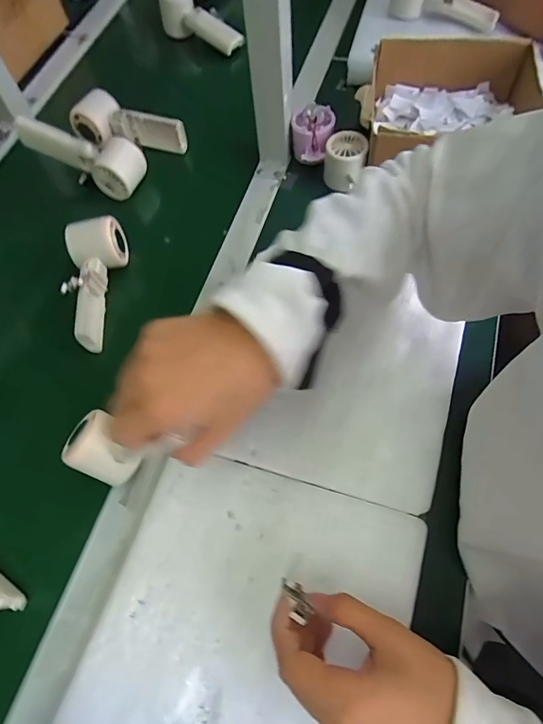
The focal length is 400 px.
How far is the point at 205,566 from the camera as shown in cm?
33.4

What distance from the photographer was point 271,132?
573 millimetres

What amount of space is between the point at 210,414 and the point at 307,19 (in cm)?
112.1

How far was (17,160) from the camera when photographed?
0.70 meters

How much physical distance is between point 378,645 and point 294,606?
0.207ft

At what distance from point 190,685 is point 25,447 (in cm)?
63.9

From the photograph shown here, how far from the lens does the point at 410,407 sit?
403 mm

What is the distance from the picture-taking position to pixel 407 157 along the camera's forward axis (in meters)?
0.34

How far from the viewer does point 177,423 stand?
262 millimetres

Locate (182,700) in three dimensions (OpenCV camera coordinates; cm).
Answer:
(-7.1, 26.9, 28.6)

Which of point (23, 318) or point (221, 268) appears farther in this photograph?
point (23, 318)

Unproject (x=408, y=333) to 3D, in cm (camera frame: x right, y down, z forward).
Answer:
(14.8, -2.6, 44.2)

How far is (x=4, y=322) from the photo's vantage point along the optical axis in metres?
0.74

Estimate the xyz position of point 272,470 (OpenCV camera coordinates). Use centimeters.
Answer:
(0.1, 10.7, 37.7)

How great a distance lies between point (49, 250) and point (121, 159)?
25.4cm

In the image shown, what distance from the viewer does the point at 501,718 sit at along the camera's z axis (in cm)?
20.2

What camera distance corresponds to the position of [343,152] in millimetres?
543

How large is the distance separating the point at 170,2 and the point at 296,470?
2.586 feet

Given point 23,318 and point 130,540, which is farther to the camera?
point 23,318

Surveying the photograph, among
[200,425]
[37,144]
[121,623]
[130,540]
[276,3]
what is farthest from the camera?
[37,144]

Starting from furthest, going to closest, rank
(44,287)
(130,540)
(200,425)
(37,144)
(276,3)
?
(44,287)
(37,144)
(276,3)
(130,540)
(200,425)

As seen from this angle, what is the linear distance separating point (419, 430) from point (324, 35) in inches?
36.40

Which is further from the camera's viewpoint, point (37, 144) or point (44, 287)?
point (44, 287)
